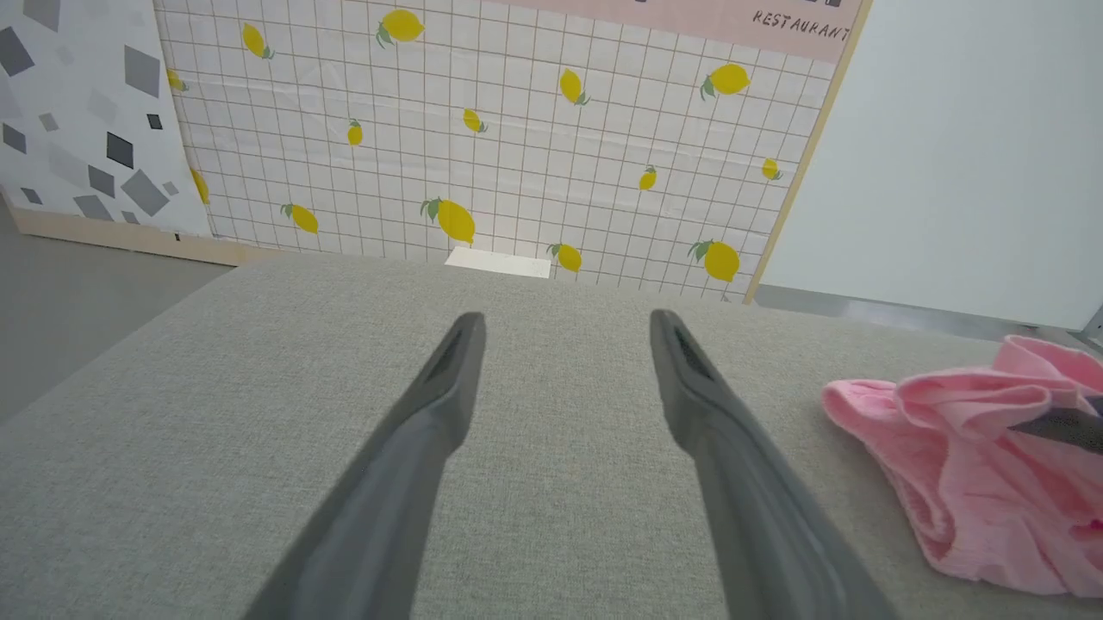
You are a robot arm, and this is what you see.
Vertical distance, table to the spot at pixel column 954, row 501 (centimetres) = 3.1
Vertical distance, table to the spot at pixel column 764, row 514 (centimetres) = 14.5
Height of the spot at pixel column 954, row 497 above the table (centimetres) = 3.3
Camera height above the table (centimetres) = 20.0
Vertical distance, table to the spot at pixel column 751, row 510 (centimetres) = 14.4
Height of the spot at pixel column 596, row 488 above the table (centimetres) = 0.0
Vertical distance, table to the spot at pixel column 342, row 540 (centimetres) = 14.1
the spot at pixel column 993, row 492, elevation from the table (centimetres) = 4.0
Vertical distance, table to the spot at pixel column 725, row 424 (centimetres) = 14.6
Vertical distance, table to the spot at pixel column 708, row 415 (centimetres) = 14.5
